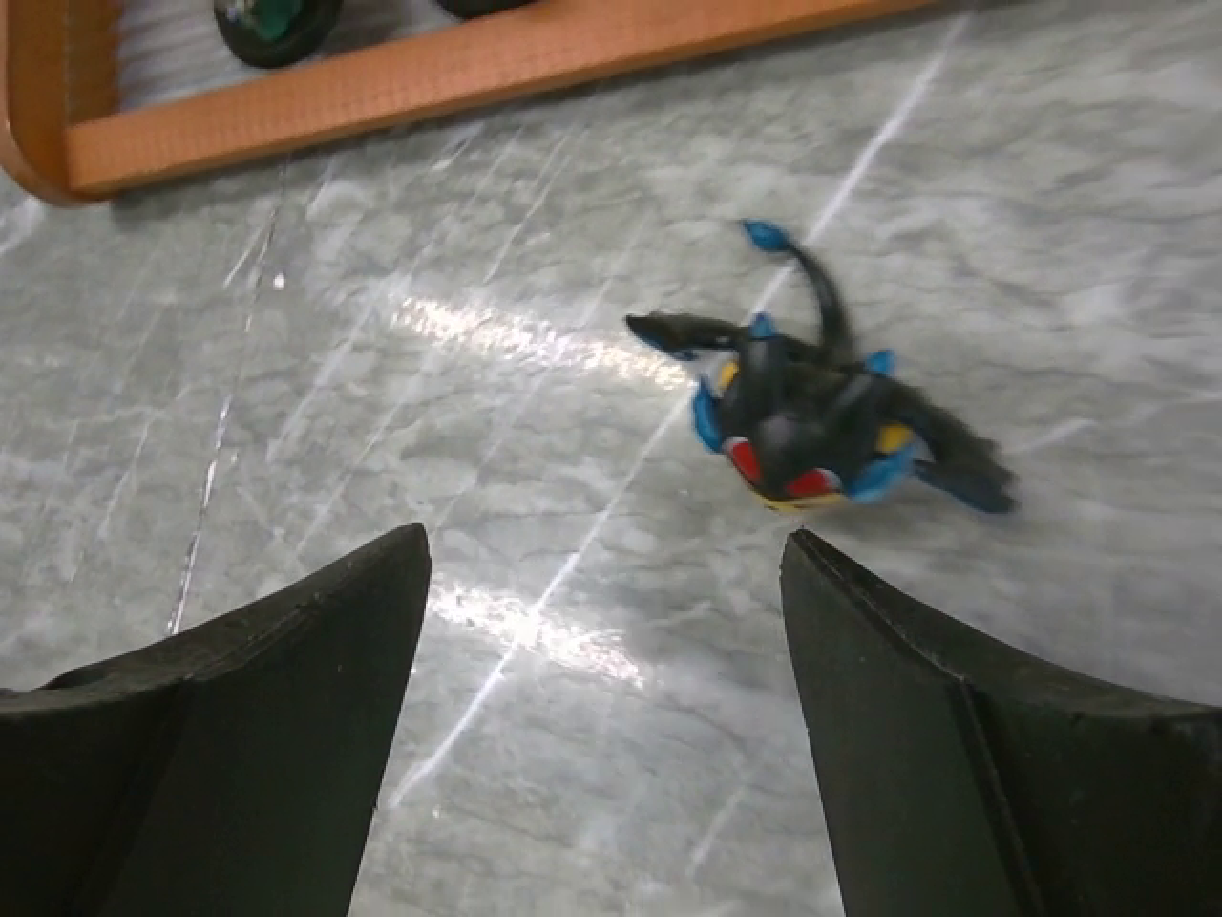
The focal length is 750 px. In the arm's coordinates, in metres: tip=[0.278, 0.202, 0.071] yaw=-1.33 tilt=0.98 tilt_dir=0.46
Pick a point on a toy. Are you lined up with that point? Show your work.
Toy: at (812, 421)
Where the gripper would land if lowered vertically: (680, 535)
Error right in the picture ≈ 0.041 m
Error up in the picture ≈ 0.025 m
Picture right, in the arm's axes = (cos(yaw), sin(yaw)) = (cos(-1.33), sin(-1.33)) = (0.238, -0.971)
Picture up, in the arm's axes = (-sin(yaw), cos(yaw)) = (0.971, 0.238)
Move = error right × picture right + error up × picture up = 0.041 × (0.238, -0.971) + 0.025 × (0.971, 0.238) = (0.034, -0.034) m
Goal = tip + move = (0.278, 0.202) + (0.034, -0.034) = (0.312, 0.168) m
Distance to move = √(0.034² + (-0.034)²) = 0.048 m
Lined up (within 0.02 m)? 0.048 ≥ 0.02, so no
